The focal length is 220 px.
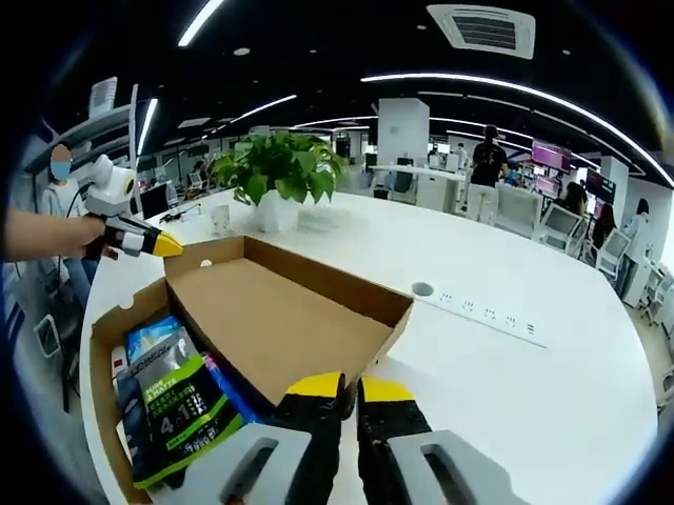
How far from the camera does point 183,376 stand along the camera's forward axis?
137mm

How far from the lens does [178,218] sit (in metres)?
0.86

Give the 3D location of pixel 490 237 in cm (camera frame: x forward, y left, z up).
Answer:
(62.6, -47.6, 11.1)

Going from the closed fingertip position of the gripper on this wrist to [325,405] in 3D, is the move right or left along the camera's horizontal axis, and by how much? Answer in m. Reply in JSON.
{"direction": "left", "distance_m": 0.020}

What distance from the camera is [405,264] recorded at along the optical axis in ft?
1.50

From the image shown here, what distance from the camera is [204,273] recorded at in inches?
10.72

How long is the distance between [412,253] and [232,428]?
1.575 ft

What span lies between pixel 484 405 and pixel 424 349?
11.0 cm

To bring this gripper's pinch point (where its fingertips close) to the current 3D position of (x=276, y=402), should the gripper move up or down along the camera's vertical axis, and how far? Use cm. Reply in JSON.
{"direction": "down", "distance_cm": 2.6}

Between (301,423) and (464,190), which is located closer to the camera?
(301,423)

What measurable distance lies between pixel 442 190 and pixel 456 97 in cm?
338.4

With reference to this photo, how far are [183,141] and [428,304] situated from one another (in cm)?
716.5

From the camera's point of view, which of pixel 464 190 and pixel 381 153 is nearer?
pixel 464 190

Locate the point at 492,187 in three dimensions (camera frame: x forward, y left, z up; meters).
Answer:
(1.997, -1.635, 0.933)

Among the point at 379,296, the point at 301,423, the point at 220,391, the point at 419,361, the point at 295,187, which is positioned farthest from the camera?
the point at 295,187

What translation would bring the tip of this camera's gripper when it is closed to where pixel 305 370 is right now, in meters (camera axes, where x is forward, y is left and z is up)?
(0.022, 0.042, -0.018)

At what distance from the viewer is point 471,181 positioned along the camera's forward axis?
2169 mm

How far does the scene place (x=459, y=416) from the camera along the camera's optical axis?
0.576 feet

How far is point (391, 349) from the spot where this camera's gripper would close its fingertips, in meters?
0.15

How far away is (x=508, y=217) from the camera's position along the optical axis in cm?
157.7

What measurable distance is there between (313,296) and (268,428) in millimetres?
196

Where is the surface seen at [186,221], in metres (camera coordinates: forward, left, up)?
(0.808, 0.733, 0.225)

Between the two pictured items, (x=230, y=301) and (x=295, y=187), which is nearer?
(x=230, y=301)

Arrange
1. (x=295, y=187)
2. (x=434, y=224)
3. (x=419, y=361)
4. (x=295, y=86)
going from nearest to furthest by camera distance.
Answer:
1. (x=419, y=361)
2. (x=295, y=187)
3. (x=434, y=224)
4. (x=295, y=86)

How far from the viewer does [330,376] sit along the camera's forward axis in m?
0.10

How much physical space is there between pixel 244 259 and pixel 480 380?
386mm

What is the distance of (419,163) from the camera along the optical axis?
4.69m
